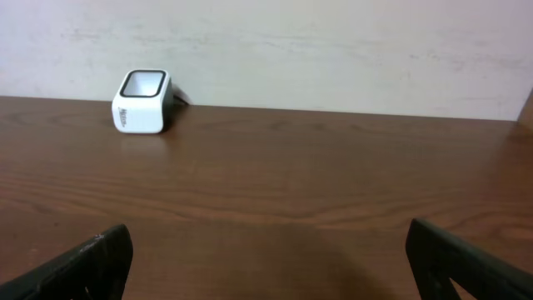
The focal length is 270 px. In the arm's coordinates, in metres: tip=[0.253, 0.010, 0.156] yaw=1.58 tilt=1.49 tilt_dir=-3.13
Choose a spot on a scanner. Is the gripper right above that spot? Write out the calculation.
Scanner: pixel (142, 102)
Going straight down, the gripper lands: below the picture
Error right in the picture ≈ -0.211 m
Error up in the picture ≈ 0.377 m
Picture right, in the arm's axes = (cos(yaw), sin(yaw)) = (cos(1.58), sin(1.58)) = (-0.009, 1.000)
Picture up, in the arm's axes = (-sin(yaw), cos(yaw)) = (-1.000, -0.009)
Move = error right × picture right + error up × picture up = -0.211 × (-0.009, 1.000) + 0.377 × (-1.000, -0.009) = (-0.375, -0.214) m
New position = tip + move = (0.253, 0.010) + (-0.375, -0.214) = (-0.122, -0.204) m
Distance to move = √((-0.375)² + (-0.214)²) = 0.432 m
Lined up (within 0.02 m)? 0.432 ≥ 0.02, so no
